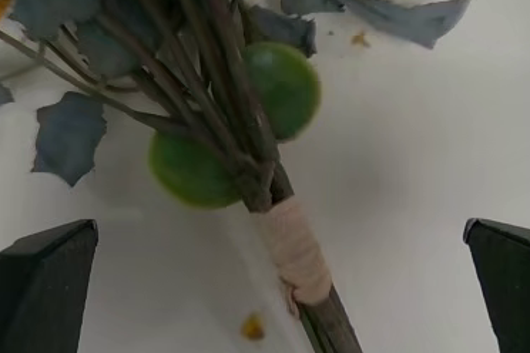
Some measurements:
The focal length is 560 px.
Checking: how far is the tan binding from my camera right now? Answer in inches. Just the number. 5.2
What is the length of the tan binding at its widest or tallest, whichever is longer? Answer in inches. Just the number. 1.0
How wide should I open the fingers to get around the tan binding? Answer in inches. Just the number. 0.5
